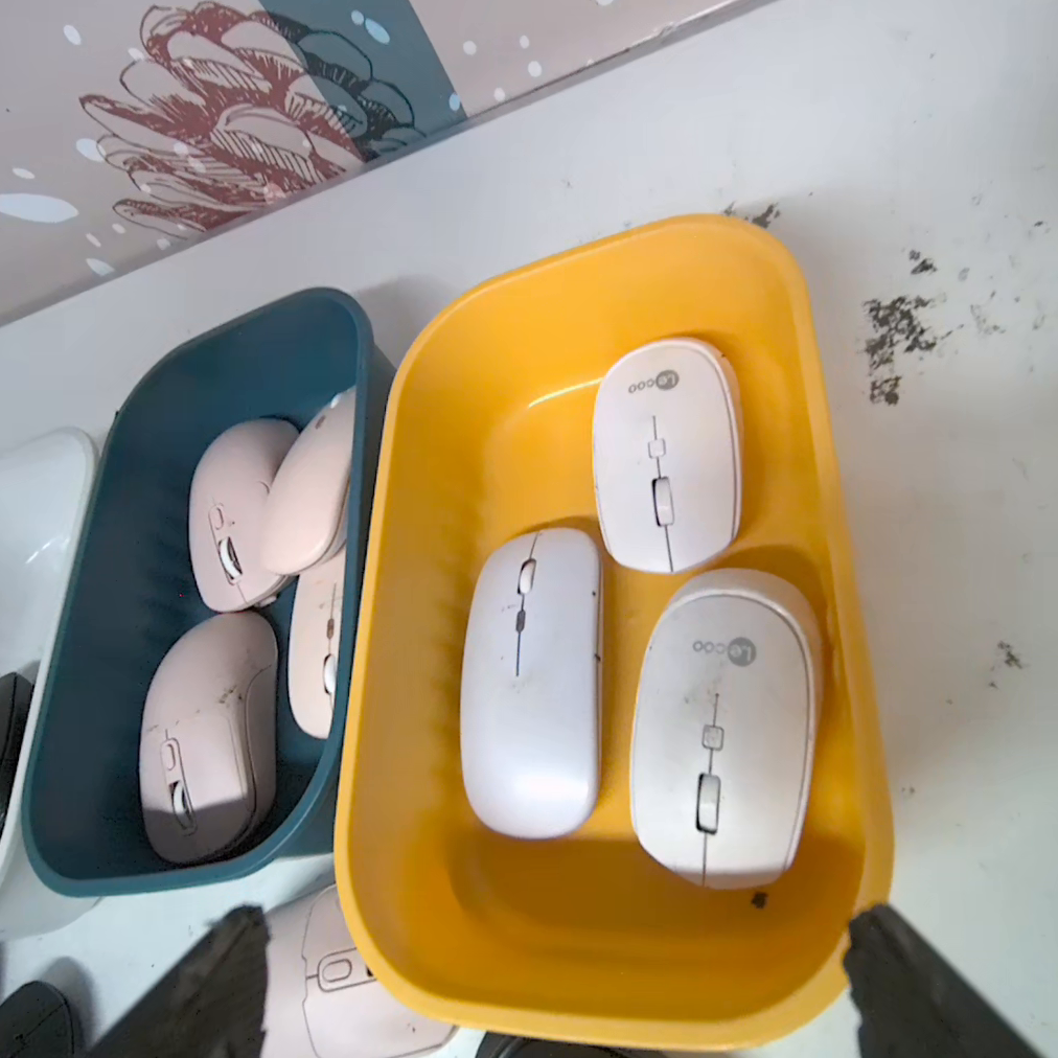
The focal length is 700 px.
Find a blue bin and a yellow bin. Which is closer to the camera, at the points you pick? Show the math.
Blue bin: pixel (268, 368), depth ≈ 37.5 cm
Yellow bin: pixel (533, 938), depth ≈ 24.5 cm
Depths: 24.5 < 37.5
Closer to the camera: yellow bin
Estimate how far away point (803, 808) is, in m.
0.214
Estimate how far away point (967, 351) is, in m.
0.266
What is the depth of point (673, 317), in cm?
29.2
